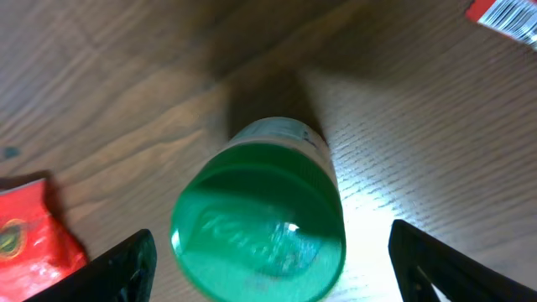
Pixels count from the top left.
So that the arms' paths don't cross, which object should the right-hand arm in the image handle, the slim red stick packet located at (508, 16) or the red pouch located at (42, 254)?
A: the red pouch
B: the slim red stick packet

B

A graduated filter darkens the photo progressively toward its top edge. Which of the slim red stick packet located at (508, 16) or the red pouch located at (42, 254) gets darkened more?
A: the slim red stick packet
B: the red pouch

A

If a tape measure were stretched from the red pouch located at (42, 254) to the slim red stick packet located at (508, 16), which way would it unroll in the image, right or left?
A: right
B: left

A

